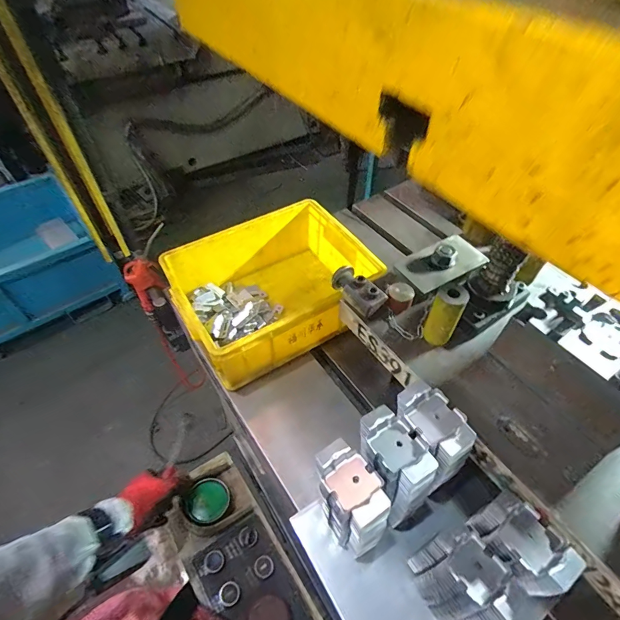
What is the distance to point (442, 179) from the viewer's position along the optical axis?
21.8 cm

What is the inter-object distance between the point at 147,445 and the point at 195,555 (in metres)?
1.338

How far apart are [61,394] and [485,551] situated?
204.2 cm

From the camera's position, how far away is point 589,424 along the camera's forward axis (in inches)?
18.53

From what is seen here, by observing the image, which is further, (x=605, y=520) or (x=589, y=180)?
(x=605, y=520)

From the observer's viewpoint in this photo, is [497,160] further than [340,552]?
No

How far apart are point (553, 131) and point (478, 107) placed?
38 mm

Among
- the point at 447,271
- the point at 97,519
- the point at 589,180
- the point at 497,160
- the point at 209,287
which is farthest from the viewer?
the point at 209,287

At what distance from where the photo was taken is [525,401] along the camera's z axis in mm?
511

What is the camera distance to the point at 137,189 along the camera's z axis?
2366 millimetres

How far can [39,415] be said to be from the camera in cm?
181.7

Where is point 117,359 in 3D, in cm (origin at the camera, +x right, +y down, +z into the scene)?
(-98.8, 25.5, 195.9)

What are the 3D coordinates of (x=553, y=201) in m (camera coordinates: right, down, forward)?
(0.110, -0.049, 0.173)

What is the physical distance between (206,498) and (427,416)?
419mm

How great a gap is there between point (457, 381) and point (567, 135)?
1.359 feet

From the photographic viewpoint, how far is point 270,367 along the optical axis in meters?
0.680

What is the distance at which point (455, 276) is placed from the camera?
0.635m

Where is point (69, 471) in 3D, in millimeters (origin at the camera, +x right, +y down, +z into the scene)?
(-1104, 740, 1751)

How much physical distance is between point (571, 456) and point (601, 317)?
0.178 meters

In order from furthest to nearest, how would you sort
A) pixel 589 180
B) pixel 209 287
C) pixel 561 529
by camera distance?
pixel 209 287 > pixel 561 529 > pixel 589 180

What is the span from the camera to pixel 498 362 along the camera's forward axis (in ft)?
1.752

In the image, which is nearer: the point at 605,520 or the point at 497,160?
the point at 497,160

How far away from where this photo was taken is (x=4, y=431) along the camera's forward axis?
178.2 cm
